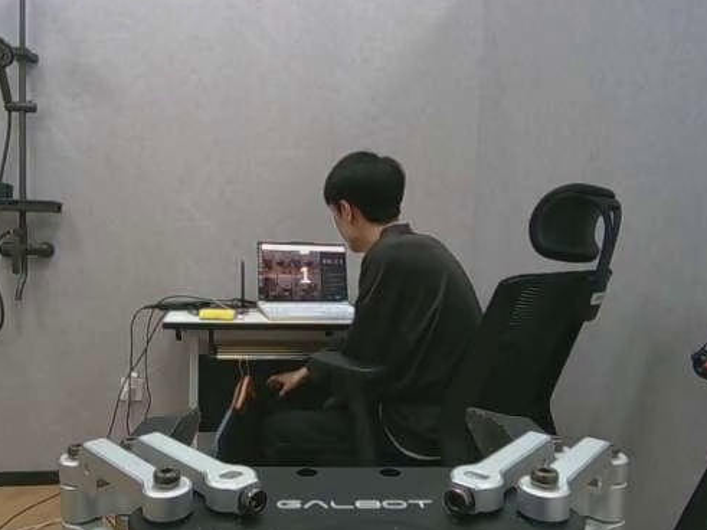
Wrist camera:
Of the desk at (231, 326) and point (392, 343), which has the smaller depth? Point (392, 343) is nearer the lens.
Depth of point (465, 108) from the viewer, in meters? Somewhere near 2.510 meters.
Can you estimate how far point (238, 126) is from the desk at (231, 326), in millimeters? I'd say 907 millimeters.
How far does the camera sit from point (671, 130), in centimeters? That's 150.3 centimeters.
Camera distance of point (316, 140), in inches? Estimated at 92.9 inches.
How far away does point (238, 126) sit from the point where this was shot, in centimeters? Approximately 227.9 centimeters.
